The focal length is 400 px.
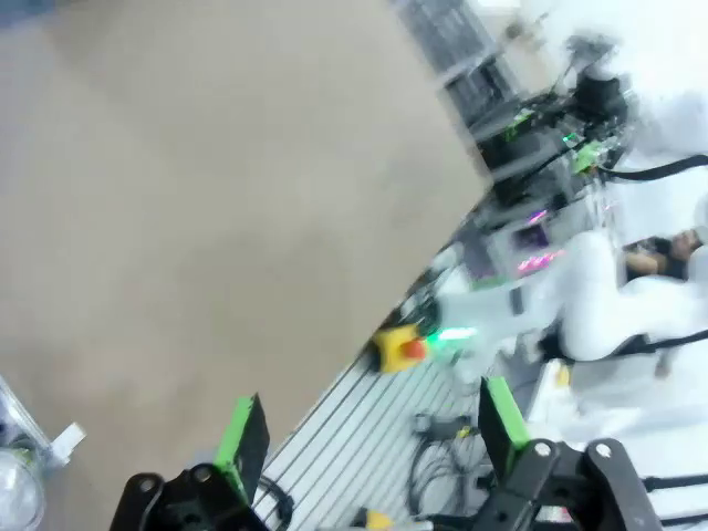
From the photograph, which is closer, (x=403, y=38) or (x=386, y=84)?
(x=386, y=84)

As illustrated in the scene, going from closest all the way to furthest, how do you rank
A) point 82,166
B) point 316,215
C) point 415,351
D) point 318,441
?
point 82,166, point 316,215, point 318,441, point 415,351

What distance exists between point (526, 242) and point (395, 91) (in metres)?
2.235

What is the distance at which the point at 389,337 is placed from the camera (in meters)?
0.713

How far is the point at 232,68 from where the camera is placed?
1.546 feet

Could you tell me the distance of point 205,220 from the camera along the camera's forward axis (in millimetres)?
421

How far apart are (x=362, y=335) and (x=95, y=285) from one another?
0.351 m

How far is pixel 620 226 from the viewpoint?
197.1 cm

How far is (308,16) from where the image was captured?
23.11 inches

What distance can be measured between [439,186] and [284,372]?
48.6 cm

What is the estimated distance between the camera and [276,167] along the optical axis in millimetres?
500

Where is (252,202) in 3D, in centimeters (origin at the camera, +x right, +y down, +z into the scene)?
(-13.3, -10.1, 46.9)

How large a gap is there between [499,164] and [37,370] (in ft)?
9.022

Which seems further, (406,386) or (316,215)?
(406,386)

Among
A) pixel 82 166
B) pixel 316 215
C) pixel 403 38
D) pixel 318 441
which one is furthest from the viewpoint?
pixel 403 38

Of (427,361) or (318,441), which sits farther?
(427,361)

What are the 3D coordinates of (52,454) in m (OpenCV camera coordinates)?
(-0.266, 0.145, 0.248)

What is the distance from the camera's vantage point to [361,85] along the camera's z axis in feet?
2.125

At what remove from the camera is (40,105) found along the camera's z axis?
293 millimetres

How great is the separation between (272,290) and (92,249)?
21.4cm

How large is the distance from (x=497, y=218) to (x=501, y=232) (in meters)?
0.110

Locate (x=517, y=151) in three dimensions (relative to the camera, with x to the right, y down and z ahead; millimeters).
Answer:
(1036, -901, 2436)

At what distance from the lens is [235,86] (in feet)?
1.542
